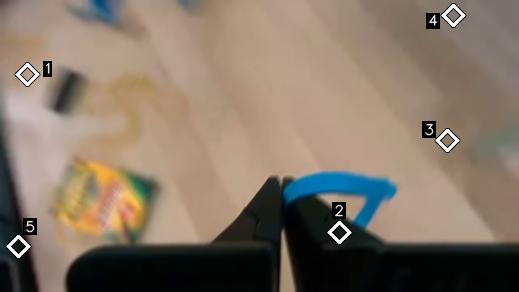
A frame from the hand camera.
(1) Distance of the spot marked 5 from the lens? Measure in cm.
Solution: 29.8 centimetres
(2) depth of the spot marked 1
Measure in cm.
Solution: 37.1 centimetres
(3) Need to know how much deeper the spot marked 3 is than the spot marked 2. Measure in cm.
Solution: 18.4 centimetres
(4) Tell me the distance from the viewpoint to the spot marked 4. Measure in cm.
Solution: 27.6 centimetres
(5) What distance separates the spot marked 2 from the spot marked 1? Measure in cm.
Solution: 47.9 centimetres
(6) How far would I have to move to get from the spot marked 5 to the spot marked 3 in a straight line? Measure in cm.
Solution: 47.0 centimetres
